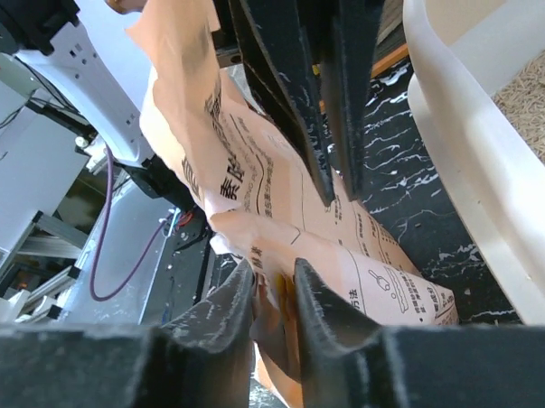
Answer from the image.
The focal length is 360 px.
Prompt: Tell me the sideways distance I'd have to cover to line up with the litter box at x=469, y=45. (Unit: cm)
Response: My estimate is 16.3 centimeters to the right.

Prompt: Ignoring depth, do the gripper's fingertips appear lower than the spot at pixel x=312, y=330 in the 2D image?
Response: No.

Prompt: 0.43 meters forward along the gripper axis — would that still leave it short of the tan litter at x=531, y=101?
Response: No

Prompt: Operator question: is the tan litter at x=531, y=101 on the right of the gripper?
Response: Yes

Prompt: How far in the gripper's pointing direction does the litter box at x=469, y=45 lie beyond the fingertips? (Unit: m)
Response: 0.224 meters forward.

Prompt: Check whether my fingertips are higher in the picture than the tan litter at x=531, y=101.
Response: No.

